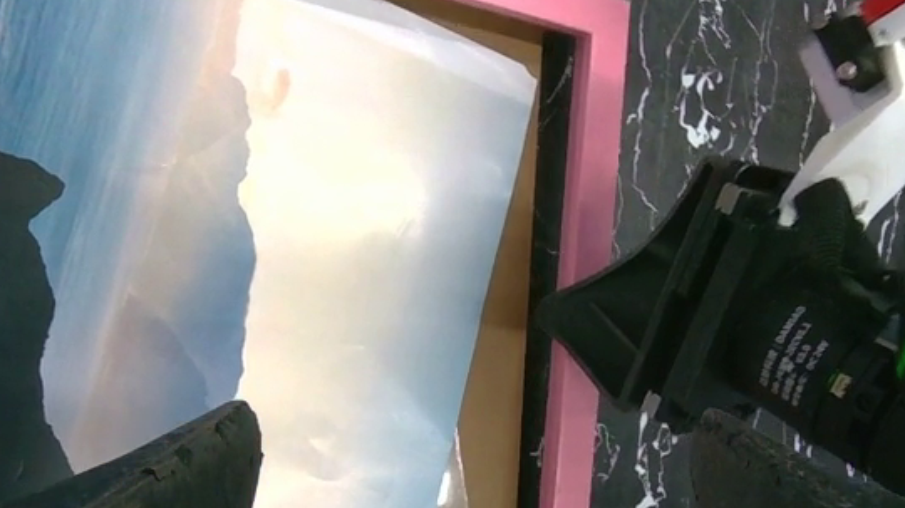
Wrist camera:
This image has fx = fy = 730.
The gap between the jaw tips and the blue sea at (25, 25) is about 8.6 inches.
